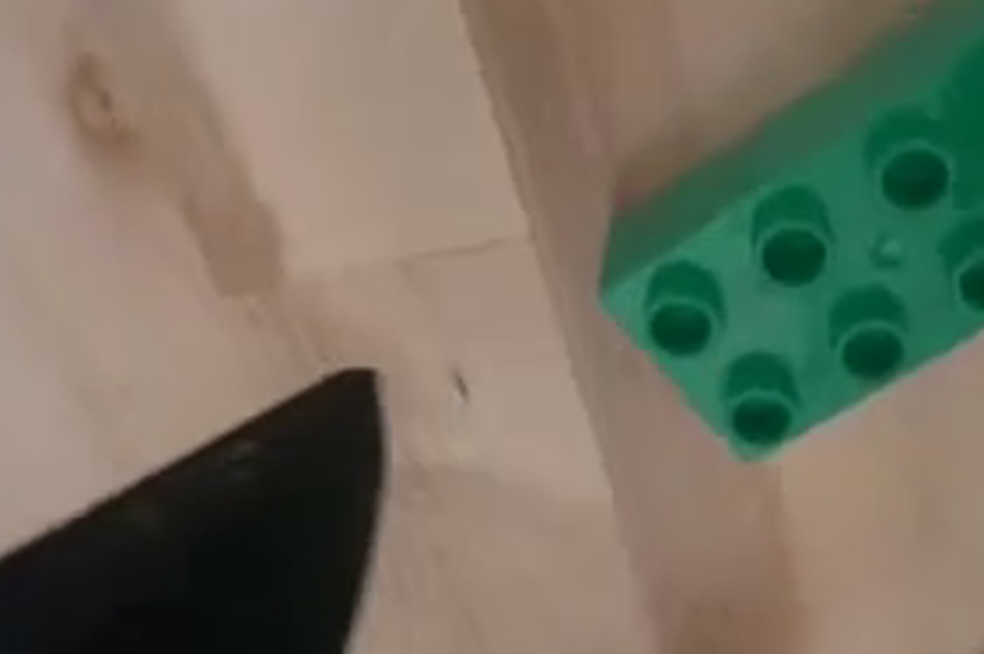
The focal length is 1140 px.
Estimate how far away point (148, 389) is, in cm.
17.6
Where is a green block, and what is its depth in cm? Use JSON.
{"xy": [971, 169], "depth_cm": 13.2}
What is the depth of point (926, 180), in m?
0.133
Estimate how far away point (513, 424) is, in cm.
17.5
